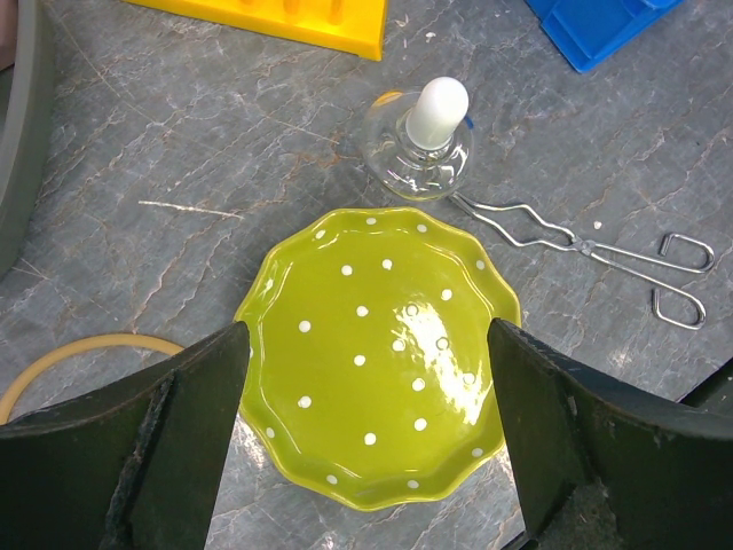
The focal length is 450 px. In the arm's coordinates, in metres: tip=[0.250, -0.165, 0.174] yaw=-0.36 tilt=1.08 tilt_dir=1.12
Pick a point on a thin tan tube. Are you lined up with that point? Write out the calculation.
Thin tan tube: pixel (108, 340)
Spot straight below the gripper: (336, 350)
Gap right in the picture ≈ -0.145 m
Gap up in the picture ≈ 0.006 m
Picture right, in the arm's axes = (cos(yaw), sin(yaw)) = (cos(-0.36), sin(-0.36)) = (0.936, -0.352)
Picture up, in the arm's axes = (-sin(yaw), cos(yaw)) = (0.352, 0.936)
Move = gap right × picture right + gap up × picture up = -0.145 × (0.936, -0.352) + 0.006 × (0.352, 0.936) = (-0.134, 0.057) m
Goal = tip + move = (0.250, -0.165) + (-0.134, 0.057) = (0.116, -0.108) m
Length of the move = √((-0.134)² + 0.057²) = 0.146 m
Lined up (within 0.02 m)? 0.146 ≥ 0.02, so no
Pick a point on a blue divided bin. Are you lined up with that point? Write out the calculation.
Blue divided bin: pixel (586, 29)
Spot straight below the gripper: (336, 350)
Gap right in the picture ≈ 0.189 m
Gap up in the picture ≈ 0.243 m
Picture right, in the arm's axes = (cos(yaw), sin(yaw)) = (cos(-0.36), sin(-0.36)) = (0.936, -0.352)
Picture up, in the arm's axes = (-sin(yaw), cos(yaw)) = (0.352, 0.936)
Move = gap right × picture right + gap up × picture up = 0.189 × (0.936, -0.352) + 0.243 × (0.352, 0.936) = (0.262, 0.161) m
Goal = tip + move = (0.250, -0.165) + (0.262, 0.161) = (0.512, -0.004) m
Length of the move = √(0.262² + 0.161²) = 0.308 m
Lined up (within 0.02 m)? 0.308 ≥ 0.02, so no
